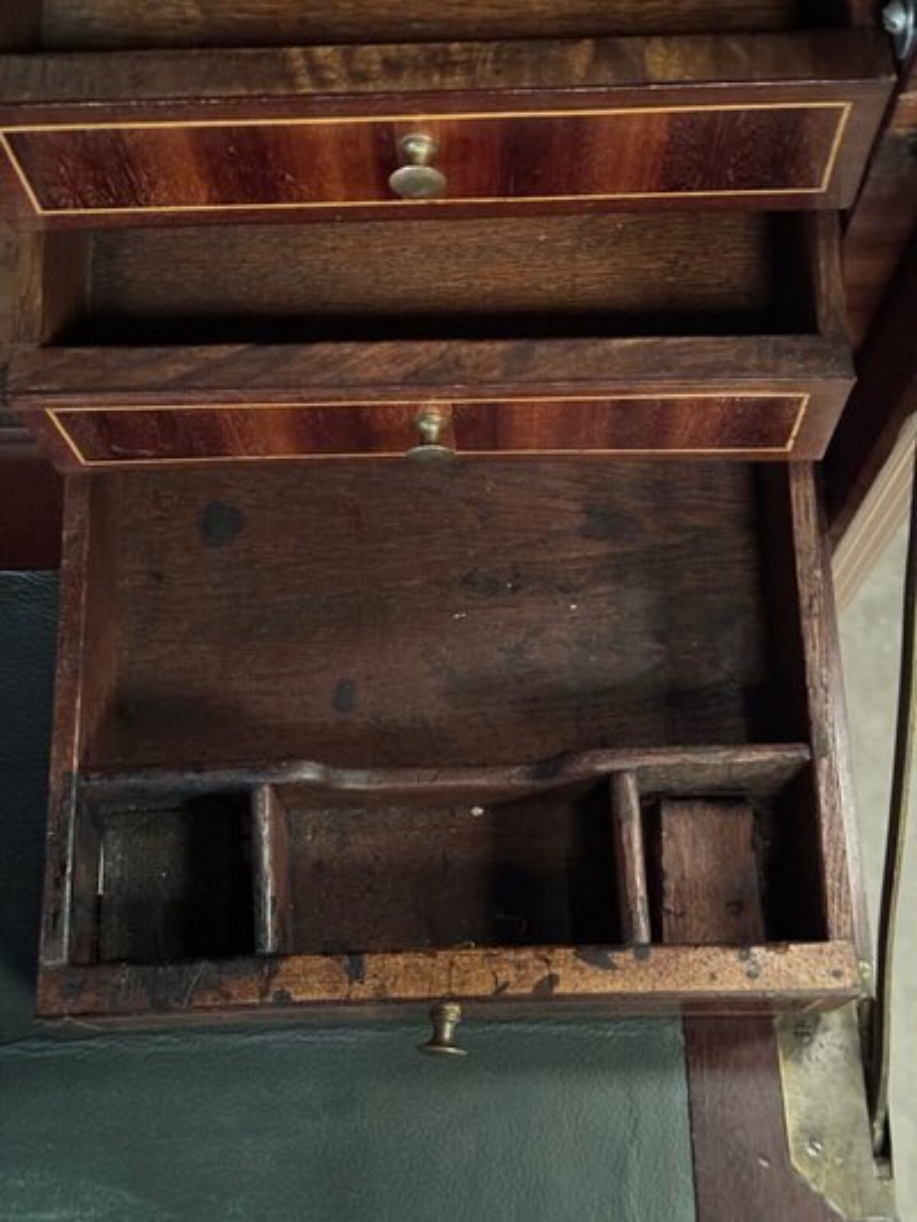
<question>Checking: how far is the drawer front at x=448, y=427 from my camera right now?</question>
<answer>0.735 m.</answer>
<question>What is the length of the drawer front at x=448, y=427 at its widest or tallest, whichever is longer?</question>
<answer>0.225 m.</answer>
